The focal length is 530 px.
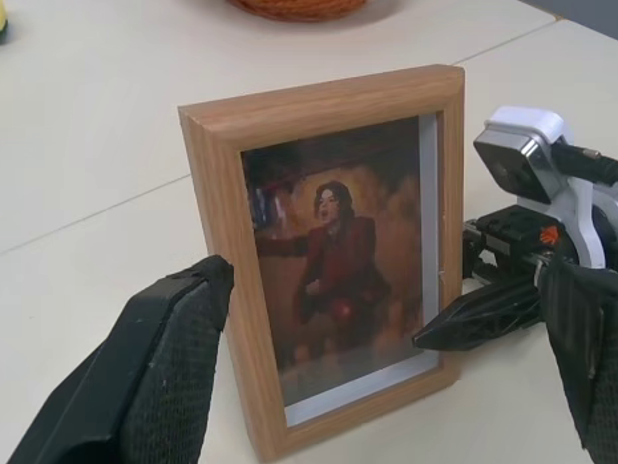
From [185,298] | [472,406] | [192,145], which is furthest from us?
[472,406]

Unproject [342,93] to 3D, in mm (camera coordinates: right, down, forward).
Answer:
(12, -49, 184)

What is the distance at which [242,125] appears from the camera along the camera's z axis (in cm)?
16.8

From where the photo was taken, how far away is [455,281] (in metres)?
0.231

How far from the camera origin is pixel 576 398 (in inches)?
3.33

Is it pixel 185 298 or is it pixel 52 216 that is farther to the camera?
pixel 52 216

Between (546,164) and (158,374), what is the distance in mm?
206

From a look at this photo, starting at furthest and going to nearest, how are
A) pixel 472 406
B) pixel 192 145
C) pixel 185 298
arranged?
pixel 472 406 → pixel 192 145 → pixel 185 298

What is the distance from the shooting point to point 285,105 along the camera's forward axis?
6.90 inches

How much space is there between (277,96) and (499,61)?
40.7 centimetres

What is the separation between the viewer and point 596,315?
76 mm

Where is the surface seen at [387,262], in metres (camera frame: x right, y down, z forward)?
(0.033, 0.013, 0.219)

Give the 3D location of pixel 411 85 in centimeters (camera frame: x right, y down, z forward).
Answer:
(3.8, -5.4, 19.0)

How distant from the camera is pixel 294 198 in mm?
190

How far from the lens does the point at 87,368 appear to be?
0.067 meters

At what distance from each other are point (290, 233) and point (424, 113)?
6.8 centimetres

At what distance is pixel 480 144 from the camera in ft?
0.799

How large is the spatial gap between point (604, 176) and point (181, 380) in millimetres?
198

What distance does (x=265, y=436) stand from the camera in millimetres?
221

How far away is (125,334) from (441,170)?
0.162 metres

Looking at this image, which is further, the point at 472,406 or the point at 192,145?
the point at 472,406

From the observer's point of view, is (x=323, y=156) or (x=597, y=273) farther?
(x=323, y=156)

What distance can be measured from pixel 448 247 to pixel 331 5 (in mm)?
375
